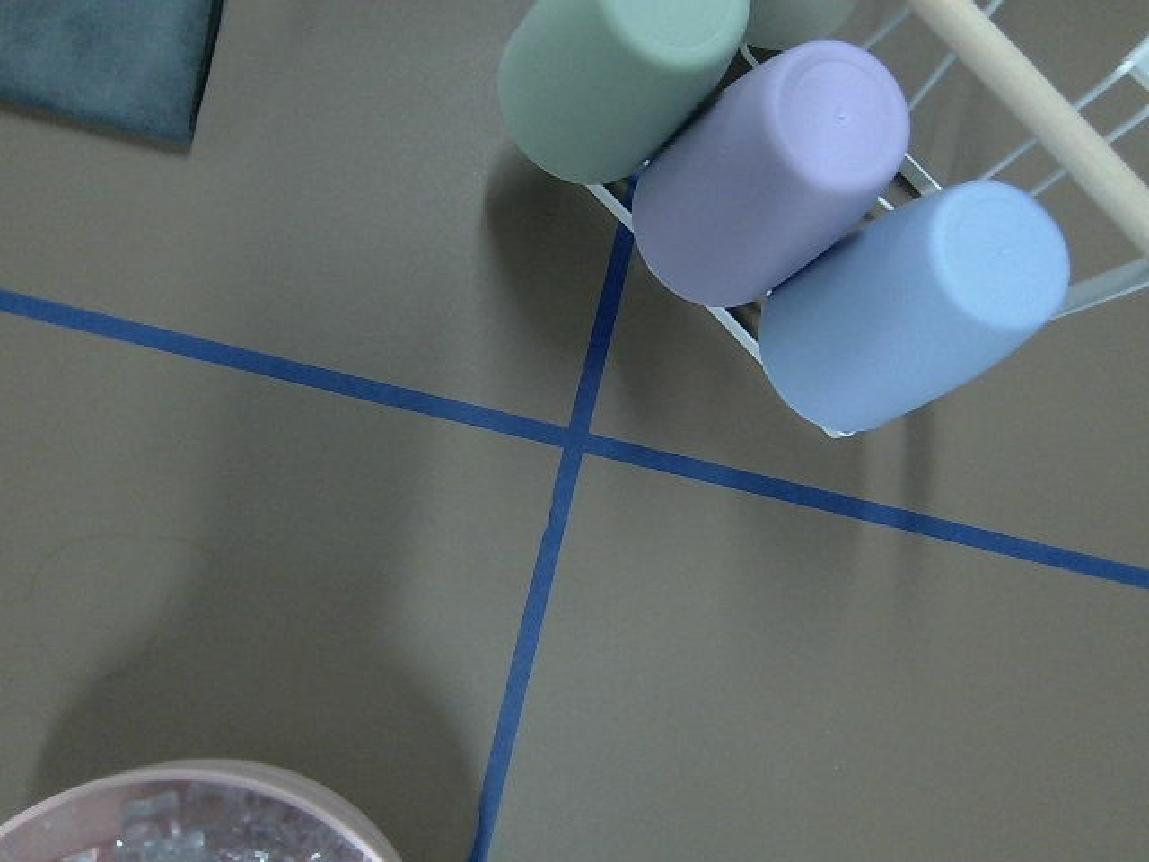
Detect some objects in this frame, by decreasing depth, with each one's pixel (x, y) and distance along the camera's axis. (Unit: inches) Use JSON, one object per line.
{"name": "dark teal cloth", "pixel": [139, 67], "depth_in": 15.4}
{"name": "green plastic cup", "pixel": [587, 90], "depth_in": 11.5}
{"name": "blue plastic cup", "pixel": [909, 307], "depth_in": 10.9}
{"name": "white dish rack", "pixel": [968, 35], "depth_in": 10.6}
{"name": "purple plastic cup", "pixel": [798, 149], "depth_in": 10.5}

